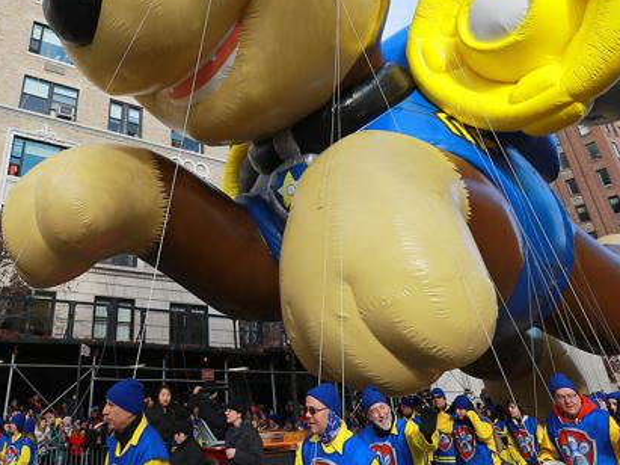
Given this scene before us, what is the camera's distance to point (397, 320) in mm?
2538

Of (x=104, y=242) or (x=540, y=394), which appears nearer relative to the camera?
(x=104, y=242)

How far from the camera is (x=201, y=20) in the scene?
2.98 metres

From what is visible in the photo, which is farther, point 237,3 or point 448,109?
point 448,109

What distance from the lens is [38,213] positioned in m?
3.08

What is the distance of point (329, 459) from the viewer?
4097 millimetres

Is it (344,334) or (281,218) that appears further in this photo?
(281,218)

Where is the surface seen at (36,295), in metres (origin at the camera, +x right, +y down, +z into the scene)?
(-6.96, 1.50, 15.75)

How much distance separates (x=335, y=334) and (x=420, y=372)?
39 centimetres

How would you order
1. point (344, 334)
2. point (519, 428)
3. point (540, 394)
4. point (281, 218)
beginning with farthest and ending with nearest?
point (519, 428), point (540, 394), point (281, 218), point (344, 334)

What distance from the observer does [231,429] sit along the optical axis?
625cm

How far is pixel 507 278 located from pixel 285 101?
160 centimetres

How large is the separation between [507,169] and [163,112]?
2.22 m

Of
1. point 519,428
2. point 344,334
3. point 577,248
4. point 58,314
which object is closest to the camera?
point 344,334

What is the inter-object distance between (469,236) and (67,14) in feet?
7.13

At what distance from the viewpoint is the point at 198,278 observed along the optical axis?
3.58 meters

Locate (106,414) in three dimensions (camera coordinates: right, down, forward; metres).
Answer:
(-1.31, 1.13, 4.08)

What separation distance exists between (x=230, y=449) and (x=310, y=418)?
2.16 metres

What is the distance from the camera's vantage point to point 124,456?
388 cm

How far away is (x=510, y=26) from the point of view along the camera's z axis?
3428mm

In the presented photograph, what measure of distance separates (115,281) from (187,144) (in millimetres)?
6371

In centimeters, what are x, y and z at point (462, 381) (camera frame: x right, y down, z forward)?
(560, 530, 2329)

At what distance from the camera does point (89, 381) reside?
16094mm
